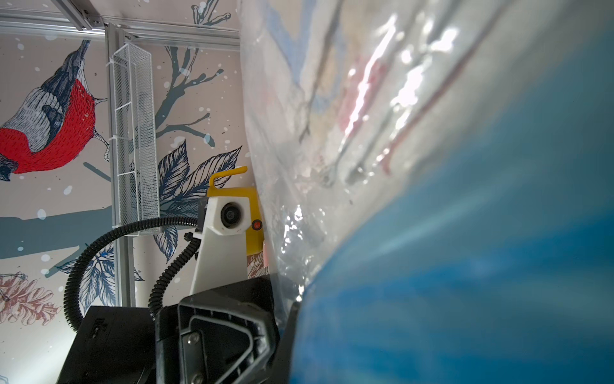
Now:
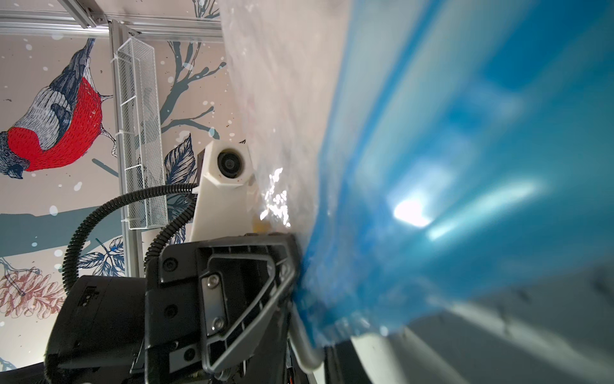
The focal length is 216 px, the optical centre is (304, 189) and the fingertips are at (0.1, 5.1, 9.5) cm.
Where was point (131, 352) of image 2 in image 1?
[131, 380]
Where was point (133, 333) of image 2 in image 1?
[135, 364]
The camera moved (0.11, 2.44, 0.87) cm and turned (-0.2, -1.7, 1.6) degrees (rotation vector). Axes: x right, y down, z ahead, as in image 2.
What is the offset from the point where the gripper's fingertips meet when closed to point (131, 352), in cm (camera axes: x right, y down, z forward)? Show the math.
Same point in image 1: (131, 380)
Lens distortion: small, but non-square pixels can throw off triangulation
Estimated depth ≈ 15.7 cm
Right of the camera ≈ -12.7 cm
Down from the camera ≈ 11.1 cm
From the fingertips = (right, down, depth) - fingertips = (-12.7, 11.1, 15.7) - (0.1, 5.1, 9.5) = (-12.8, 6.0, 6.2) cm
Is that point where the fingertips would close? no
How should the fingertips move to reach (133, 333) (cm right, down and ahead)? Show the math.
Same point in image 1: (135, 364)
Lens distortion: small, but non-square pixels can throw off triangulation
Estimated depth ≈ 15.8 cm
Right of the camera ≈ -12.6 cm
Down from the camera ≈ 9.9 cm
From the fingertips = (right, down, depth) - fingertips = (-12.6, 9.9, 15.8) - (0.1, 5.1, 9.5) = (-12.7, 4.8, 6.3) cm
Is that point where the fingertips would close? no
